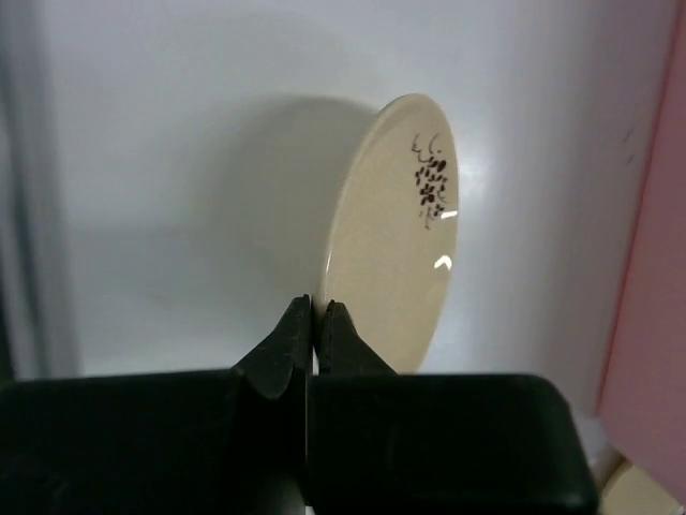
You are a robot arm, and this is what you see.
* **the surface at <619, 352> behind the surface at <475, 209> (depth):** 5.3 centimetres
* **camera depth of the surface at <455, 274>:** 26.9 centimetres
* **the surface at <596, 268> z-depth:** 30.2 centimetres
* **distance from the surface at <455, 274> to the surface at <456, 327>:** 3.8 centimetres
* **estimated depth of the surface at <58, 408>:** 3.3 centimetres
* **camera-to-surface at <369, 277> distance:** 18.0 centimetres
